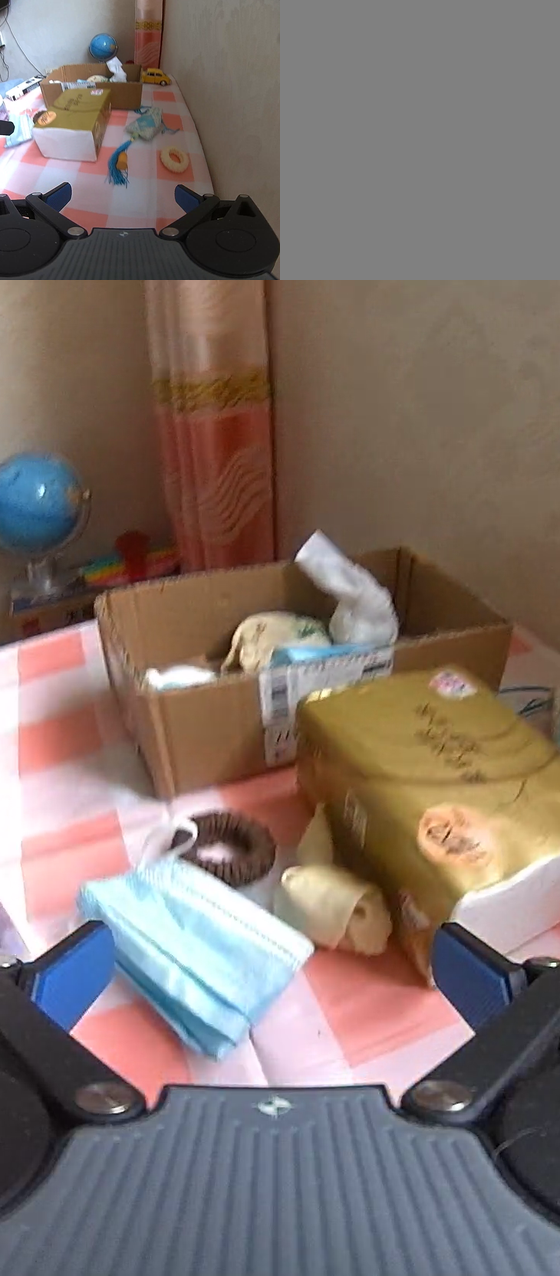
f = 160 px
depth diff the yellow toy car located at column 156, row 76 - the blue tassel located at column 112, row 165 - 22.8 cm
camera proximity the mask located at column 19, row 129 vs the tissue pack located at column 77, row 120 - The tissue pack
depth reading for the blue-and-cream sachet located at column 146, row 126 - 26.4 cm
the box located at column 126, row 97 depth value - 31.4 cm
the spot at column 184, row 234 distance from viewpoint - 5.3 cm
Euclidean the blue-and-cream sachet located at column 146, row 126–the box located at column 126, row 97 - 8.8 cm
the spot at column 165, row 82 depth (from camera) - 46.1 cm
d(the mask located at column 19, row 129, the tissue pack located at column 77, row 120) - 14.3 cm
